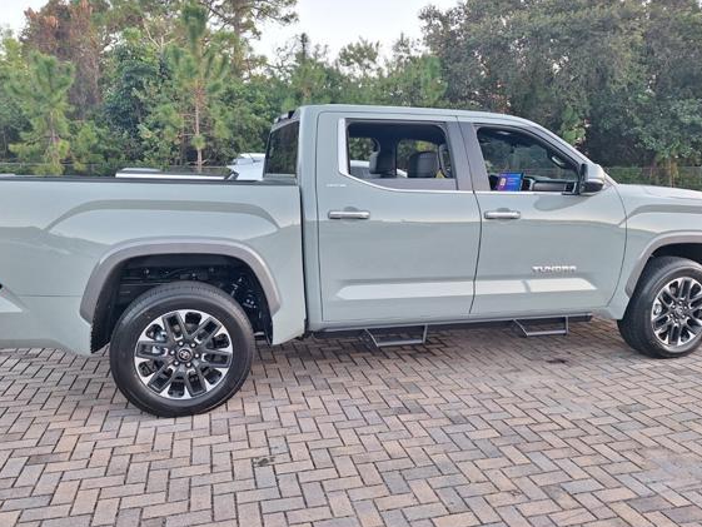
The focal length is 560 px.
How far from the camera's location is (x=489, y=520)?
2.51m

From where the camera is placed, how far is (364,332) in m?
3.88

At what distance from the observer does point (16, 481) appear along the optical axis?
277 centimetres

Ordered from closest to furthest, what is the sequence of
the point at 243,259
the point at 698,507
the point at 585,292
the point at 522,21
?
the point at 698,507, the point at 243,259, the point at 585,292, the point at 522,21

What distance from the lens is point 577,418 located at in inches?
139

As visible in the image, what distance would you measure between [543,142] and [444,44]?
20128 millimetres

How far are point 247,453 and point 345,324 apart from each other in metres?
1.09

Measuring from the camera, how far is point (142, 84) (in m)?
21.8

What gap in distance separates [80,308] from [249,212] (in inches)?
44.0

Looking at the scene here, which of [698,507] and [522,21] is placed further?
[522,21]

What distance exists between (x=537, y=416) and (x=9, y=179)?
3.40 meters

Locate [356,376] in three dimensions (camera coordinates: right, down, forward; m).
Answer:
(0.04, 0.84, 4.20)

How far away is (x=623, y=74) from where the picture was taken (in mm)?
18963

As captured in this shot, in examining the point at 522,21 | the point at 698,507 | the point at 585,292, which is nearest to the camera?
the point at 698,507

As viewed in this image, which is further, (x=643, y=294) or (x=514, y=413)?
(x=643, y=294)

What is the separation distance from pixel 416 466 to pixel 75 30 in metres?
40.4

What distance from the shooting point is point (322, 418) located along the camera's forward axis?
3.50 m

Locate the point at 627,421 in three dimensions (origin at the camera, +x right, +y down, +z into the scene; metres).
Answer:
(1.71, 0.97, 3.49)

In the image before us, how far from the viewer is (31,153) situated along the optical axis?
744 inches

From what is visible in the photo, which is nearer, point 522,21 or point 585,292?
point 585,292

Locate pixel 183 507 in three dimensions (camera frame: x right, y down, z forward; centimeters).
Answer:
(-76, 111, 257)

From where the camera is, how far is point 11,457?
300cm

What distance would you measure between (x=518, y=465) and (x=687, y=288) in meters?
2.53
